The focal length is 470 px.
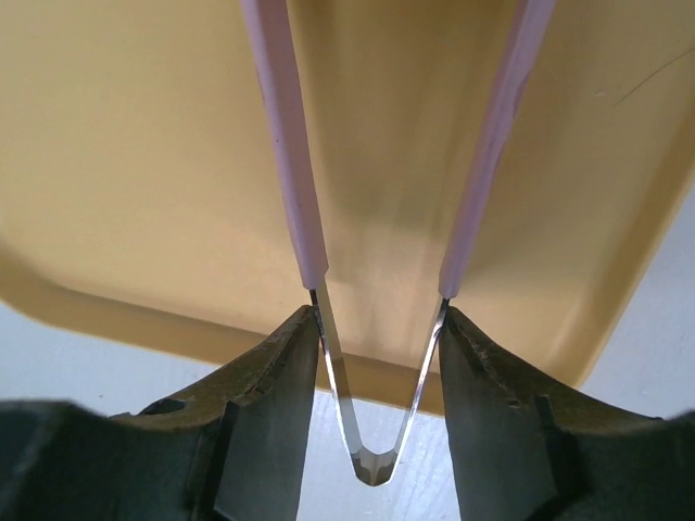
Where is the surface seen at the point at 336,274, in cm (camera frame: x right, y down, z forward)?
(-0.4, 0.5, 16.4)

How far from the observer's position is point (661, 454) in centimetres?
3.6

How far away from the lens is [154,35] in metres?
0.136

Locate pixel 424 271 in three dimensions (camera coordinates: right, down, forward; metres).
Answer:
(0.026, 0.004, 0.157)

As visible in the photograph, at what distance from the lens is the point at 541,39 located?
11.1 cm

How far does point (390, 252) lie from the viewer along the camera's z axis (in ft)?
0.510

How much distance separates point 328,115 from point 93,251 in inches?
4.13

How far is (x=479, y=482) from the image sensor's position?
86 millimetres

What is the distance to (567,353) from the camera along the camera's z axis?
0.159m

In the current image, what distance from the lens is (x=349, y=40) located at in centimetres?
12.6

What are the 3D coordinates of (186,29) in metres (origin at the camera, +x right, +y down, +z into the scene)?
(-0.045, -0.064, 0.134)

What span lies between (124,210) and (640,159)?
16.5 centimetres

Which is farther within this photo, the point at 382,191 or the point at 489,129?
the point at 382,191

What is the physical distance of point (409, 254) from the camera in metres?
0.155

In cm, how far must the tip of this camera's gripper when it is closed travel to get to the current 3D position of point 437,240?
3.0

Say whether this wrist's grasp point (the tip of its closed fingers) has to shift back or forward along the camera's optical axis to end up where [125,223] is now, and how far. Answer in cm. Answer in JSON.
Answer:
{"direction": "forward", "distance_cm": 2.1}

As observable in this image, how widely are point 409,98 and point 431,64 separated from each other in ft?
0.035

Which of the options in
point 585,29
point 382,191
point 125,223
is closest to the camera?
point 585,29

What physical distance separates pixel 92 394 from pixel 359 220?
15.8 centimetres

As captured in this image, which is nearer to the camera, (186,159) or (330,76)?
(330,76)

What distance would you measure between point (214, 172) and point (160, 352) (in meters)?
0.074

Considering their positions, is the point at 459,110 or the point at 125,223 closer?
the point at 459,110

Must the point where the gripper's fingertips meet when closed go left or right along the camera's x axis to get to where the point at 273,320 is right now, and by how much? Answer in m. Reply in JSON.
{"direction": "left", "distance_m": 0.038}

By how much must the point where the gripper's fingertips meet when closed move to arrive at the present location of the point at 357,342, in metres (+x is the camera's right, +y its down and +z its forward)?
(-0.006, 0.014, 0.028)

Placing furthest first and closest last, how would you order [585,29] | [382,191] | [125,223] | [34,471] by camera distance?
[125,223] > [382,191] > [585,29] > [34,471]

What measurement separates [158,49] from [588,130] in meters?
0.124

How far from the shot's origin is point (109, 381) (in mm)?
215
